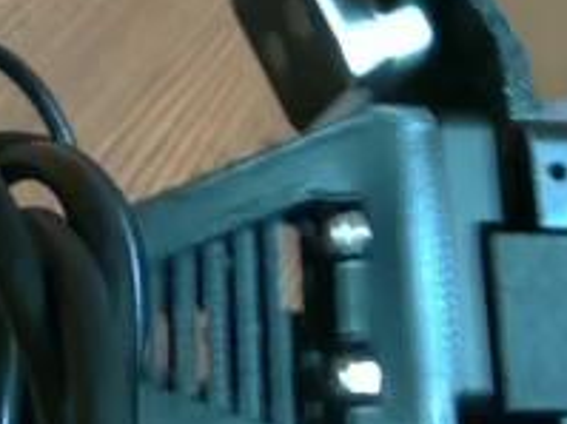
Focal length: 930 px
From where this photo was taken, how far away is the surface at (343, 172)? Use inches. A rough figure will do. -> 6in
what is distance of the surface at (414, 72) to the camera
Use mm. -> 193mm
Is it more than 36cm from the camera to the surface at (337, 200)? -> Nope
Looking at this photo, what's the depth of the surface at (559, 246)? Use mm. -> 148mm
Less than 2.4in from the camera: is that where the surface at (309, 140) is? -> Nope
